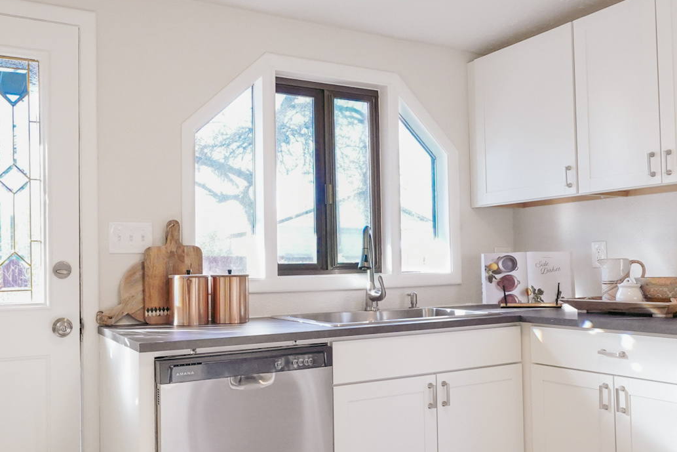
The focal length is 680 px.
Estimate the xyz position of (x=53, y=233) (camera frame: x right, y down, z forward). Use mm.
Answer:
(-1073, 28, 2532)

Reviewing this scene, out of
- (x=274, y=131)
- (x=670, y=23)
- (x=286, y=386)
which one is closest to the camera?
(x=286, y=386)

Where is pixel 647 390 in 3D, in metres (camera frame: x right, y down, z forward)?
(1.03, 0.55, 2.28)

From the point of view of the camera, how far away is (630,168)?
278 cm

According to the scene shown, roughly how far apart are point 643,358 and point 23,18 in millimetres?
2532

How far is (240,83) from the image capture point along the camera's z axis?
2.98 m

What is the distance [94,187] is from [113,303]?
1.49 ft

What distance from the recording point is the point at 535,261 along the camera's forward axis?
10.5 ft

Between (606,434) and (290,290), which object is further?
(290,290)

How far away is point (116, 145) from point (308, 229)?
99cm

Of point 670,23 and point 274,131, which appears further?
point 274,131

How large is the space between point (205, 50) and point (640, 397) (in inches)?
85.1

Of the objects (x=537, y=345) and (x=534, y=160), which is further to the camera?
(x=534, y=160)

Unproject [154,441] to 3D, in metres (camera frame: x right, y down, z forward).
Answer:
(-0.55, 0.64, 1.99)

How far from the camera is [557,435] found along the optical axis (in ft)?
8.59

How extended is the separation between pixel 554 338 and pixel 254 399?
3.99ft

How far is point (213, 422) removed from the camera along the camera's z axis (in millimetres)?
2062

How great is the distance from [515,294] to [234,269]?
4.40 feet

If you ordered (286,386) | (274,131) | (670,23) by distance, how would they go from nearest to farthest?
(286,386) < (670,23) < (274,131)

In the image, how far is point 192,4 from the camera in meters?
2.90

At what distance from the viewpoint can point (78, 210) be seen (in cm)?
258

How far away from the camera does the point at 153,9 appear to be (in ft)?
9.23

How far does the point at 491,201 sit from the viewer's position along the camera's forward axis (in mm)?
3482
